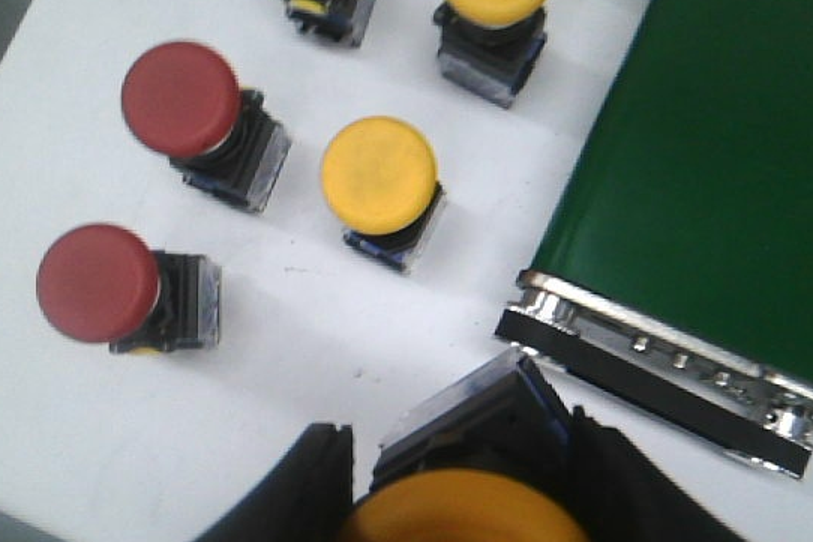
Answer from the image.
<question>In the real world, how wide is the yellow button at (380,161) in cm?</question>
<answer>3.8 cm</answer>
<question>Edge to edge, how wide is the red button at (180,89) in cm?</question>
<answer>3.8 cm</answer>
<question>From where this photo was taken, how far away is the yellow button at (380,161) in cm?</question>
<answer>24.0 cm</answer>
